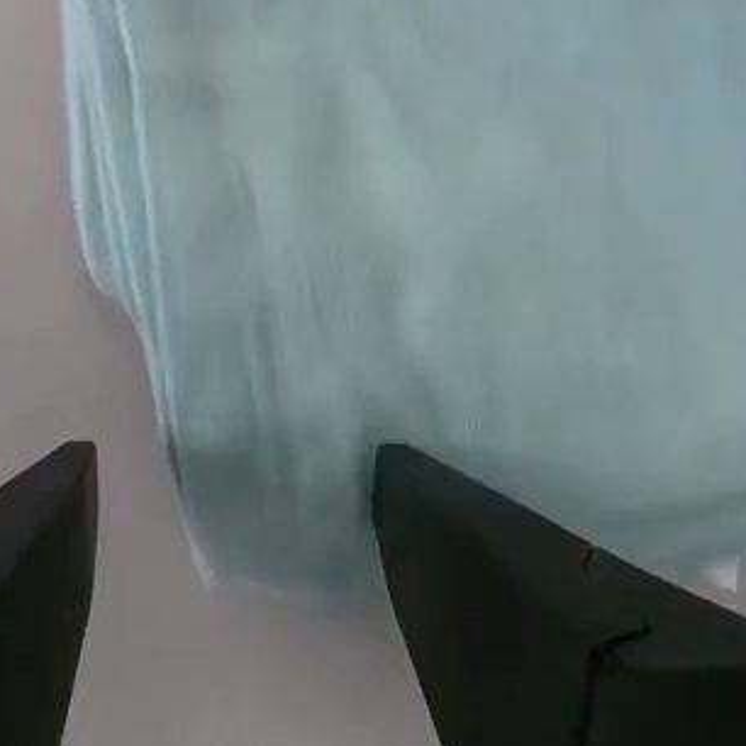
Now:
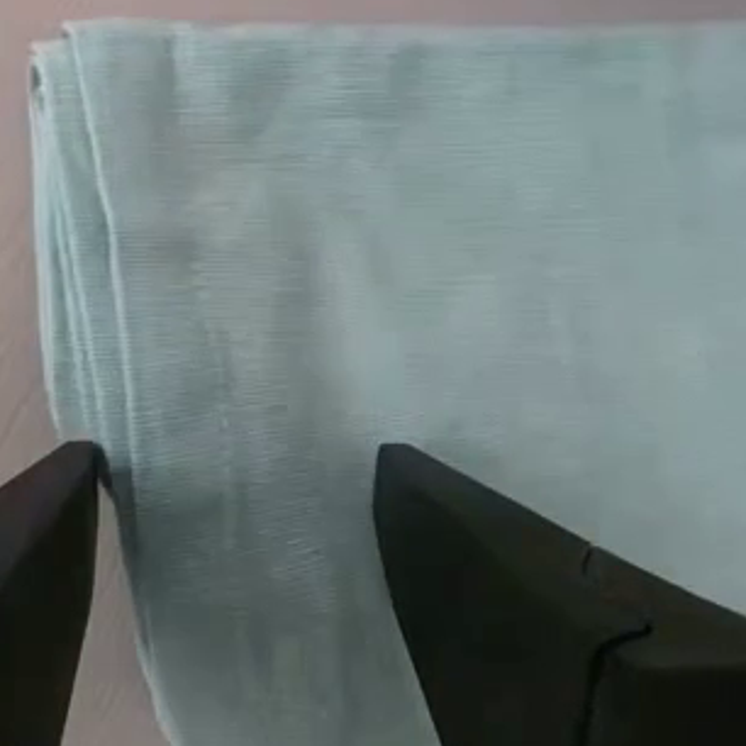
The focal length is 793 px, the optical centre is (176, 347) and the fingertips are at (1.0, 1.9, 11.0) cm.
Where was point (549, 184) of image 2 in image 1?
[575, 36]
